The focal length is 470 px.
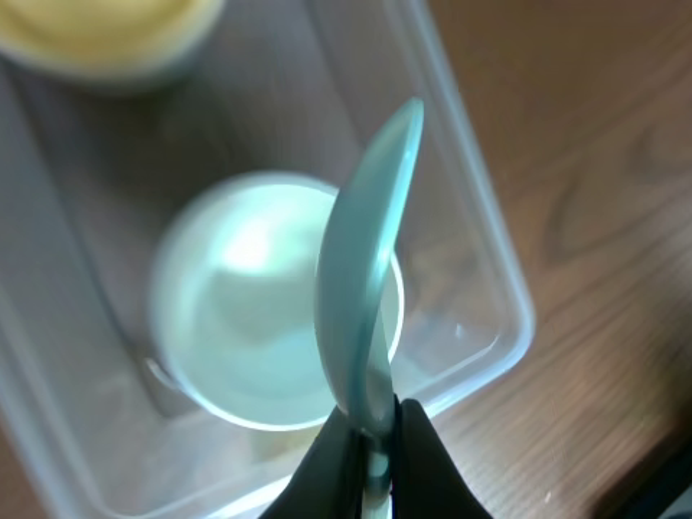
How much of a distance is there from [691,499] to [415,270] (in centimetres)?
25.1

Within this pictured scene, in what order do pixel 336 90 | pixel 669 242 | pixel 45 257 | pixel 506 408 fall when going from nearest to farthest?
pixel 45 257, pixel 336 90, pixel 506 408, pixel 669 242

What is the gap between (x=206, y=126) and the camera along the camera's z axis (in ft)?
0.845

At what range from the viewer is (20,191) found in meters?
0.240

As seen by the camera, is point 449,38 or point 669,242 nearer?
point 449,38

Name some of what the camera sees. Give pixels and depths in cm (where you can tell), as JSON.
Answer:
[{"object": "white cup", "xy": [251, 325]}, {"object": "pale teal spoon", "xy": [366, 289], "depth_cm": 8.2}]

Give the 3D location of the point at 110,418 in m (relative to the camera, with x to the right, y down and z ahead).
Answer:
(-0.122, 0.083, 0.247)

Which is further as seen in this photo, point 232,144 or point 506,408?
point 506,408

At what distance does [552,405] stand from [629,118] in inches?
8.11

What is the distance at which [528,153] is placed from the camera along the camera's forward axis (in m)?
0.300

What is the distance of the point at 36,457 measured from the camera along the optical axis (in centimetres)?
24.0

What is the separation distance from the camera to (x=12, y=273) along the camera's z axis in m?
0.239

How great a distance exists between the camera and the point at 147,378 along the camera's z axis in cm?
25.1

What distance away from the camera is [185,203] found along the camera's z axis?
0.255 m

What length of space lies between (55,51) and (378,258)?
0.603ft

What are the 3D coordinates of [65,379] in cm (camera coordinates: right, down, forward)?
(-14.2, 6.1, 24.3)

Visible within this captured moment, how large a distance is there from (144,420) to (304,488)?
0.219 m

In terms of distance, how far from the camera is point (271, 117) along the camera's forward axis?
0.265m
